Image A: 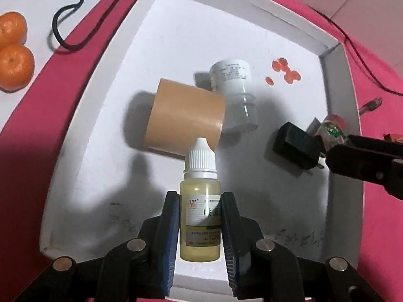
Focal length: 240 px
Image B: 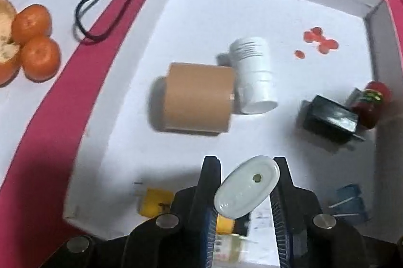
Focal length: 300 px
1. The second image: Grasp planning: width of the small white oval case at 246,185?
0.6 inches
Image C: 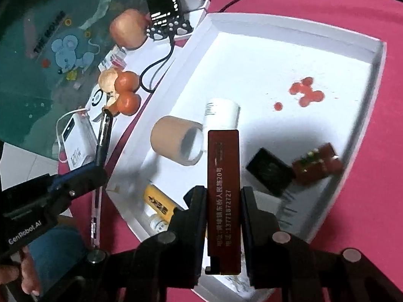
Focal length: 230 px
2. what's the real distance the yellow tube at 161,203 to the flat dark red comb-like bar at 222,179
7.7 inches
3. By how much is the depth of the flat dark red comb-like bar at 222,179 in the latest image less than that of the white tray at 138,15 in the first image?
3.9 inches
